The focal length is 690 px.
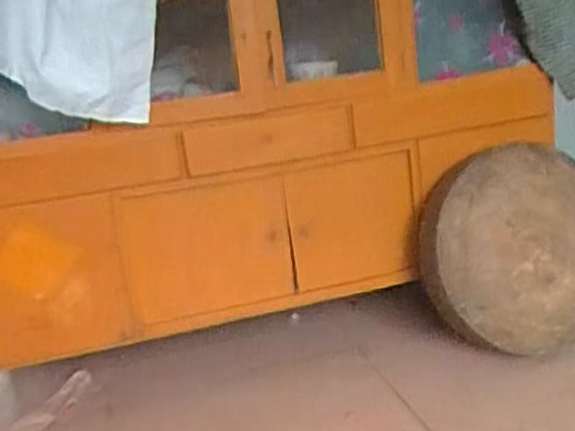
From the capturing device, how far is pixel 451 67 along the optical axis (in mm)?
1516

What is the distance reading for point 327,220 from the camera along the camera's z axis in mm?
1520

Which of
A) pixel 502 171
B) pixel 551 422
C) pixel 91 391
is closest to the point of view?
pixel 551 422

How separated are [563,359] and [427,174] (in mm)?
492

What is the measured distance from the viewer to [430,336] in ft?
5.311

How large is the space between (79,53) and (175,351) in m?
0.879

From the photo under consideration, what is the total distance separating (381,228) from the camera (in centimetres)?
155.7

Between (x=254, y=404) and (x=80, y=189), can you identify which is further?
(x=254, y=404)

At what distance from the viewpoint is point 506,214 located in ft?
4.763

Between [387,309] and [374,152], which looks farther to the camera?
[387,309]

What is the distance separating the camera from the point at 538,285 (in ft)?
4.931

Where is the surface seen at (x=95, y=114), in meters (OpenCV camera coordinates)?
(-0.353, -0.186, 1.271)

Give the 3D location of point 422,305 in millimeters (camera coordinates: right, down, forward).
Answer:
(320, 213, 1625)

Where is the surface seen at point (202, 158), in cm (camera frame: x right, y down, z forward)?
(-17.4, -11.7, 140.4)

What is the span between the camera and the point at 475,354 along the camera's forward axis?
60.57 inches

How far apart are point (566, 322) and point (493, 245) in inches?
9.77

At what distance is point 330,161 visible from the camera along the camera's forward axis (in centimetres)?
146.5

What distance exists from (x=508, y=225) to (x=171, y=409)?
84.1cm

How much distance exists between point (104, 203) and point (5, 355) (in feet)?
1.146

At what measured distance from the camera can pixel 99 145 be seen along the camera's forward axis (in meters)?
1.314

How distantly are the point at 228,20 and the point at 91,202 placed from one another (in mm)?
438

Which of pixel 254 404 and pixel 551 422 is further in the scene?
pixel 254 404

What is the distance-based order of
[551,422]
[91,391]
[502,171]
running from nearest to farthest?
[551,422]
[502,171]
[91,391]
